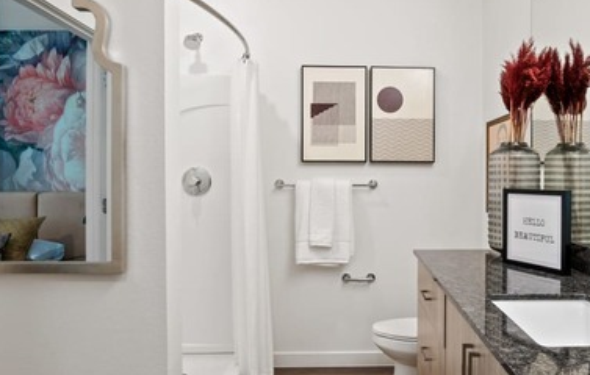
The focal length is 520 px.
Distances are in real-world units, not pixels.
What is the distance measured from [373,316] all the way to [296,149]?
1158 mm

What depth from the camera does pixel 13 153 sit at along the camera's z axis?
1.65m

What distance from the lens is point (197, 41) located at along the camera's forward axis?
3.26m

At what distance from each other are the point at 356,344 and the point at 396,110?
4.91 feet

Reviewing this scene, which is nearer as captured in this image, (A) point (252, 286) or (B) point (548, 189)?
(B) point (548, 189)

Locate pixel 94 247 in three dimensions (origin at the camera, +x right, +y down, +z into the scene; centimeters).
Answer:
(-56, 17, 161)

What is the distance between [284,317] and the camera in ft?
10.9

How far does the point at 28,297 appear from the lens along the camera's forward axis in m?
1.65

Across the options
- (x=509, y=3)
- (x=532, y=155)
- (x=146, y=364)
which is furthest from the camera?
(x=509, y=3)

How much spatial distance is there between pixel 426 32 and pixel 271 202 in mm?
1448

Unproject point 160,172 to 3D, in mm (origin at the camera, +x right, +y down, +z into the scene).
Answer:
(-376, -44, 1577)

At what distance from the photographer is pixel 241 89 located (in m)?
2.92

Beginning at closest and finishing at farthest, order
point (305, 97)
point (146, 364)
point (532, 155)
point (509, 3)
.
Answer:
point (146, 364), point (532, 155), point (509, 3), point (305, 97)

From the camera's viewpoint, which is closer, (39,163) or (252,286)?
(39,163)

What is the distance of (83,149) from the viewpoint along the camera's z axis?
161 cm

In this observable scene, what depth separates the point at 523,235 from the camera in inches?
70.6

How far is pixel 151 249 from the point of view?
1.59 metres

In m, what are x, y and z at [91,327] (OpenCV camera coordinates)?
(-0.57, 0.40, 1.62)

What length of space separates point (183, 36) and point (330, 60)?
0.91m

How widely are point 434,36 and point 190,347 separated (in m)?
2.45

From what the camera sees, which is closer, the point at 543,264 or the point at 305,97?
the point at 543,264

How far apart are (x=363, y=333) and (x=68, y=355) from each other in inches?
78.6

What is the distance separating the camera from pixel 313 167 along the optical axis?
3.27 m
